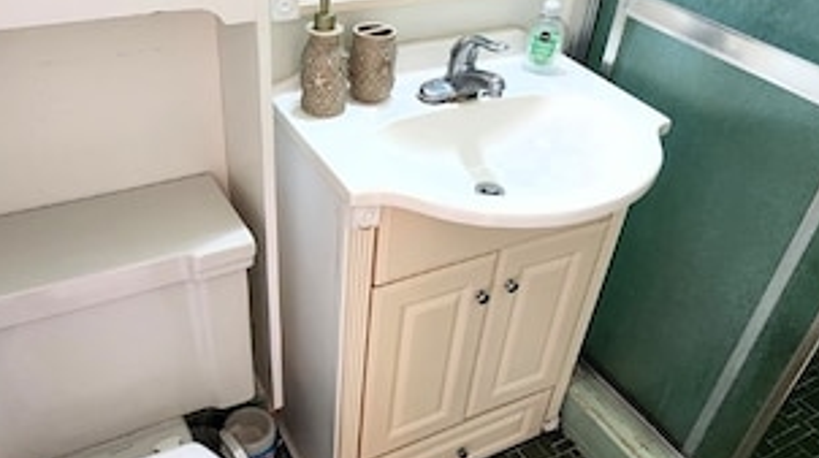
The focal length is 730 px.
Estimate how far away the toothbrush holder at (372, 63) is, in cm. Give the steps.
Edges: (374, 22), (370, 104)
True span ~ 14.2 cm
Span in pixels = sqrt((374 - 370)**2 + (104 - 22)**2) = 82 px
Distance = focal length * true span / span in pixels = 730 * 14.2 / 82 = 126.4 cm
